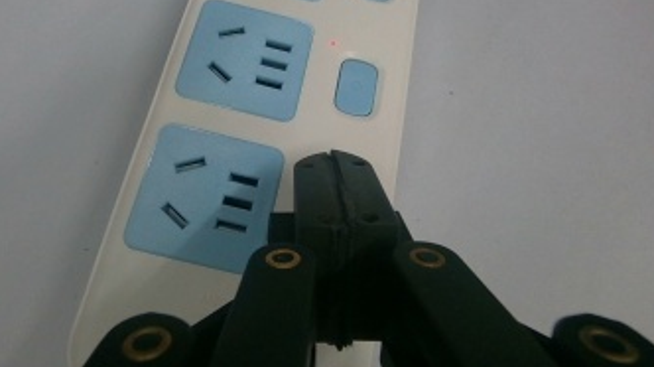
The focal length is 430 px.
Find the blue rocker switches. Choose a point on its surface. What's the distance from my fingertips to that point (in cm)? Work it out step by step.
Where the fingertips would meet: at (326, 190), depth ≈ 11.4 cm
Blue rocker switches: at (355, 87), depth ≈ 12.7 cm
Forward = object depth − fingertip depth = 12.7 − 11.4 = 1.3 cm
Right of the fingertips ≈ 1.0 cm
Down from the fingertips ≈ -2.9 cm
Total distance = √(forward² + right² + down²) = √(1.3² + 1.0² + (-2.9)²) = 3.3 cm
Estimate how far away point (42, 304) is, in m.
0.124
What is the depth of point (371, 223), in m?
0.076
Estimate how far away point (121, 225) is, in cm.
10.5
